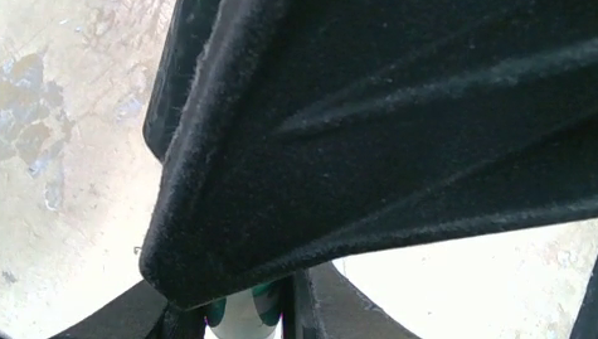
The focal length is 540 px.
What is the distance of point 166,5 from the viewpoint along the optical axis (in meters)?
0.40

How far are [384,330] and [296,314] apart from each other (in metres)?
0.01

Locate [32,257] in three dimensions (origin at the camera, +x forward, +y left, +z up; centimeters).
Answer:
(36.4, 18.2, -6.0)

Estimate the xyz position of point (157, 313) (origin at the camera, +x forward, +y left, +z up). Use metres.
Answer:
(0.088, 0.023, -0.023)

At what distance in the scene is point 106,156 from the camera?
1.247ft

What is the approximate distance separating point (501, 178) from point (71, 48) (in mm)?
384

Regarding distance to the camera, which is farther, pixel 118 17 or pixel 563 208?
pixel 118 17

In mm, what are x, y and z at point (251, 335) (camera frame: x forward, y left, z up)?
(120, 11, -36)

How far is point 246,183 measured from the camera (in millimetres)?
65

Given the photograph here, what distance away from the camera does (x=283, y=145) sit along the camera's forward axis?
6.1 cm

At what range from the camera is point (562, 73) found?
6.0 centimetres

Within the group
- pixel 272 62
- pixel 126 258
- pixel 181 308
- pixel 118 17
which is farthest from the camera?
pixel 118 17

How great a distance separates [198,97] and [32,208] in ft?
1.17

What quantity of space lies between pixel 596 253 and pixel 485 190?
393 mm

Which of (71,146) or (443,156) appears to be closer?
(443,156)

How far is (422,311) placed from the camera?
38.7 cm

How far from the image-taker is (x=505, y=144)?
6.8 centimetres

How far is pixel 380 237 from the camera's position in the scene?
7.2cm

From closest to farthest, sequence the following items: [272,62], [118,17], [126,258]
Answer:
[272,62] → [126,258] → [118,17]

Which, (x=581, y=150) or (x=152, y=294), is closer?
(x=581, y=150)

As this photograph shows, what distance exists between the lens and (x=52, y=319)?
36.0 cm

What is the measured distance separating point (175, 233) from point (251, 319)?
0.05 metres

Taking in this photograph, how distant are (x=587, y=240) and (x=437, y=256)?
11.6 cm
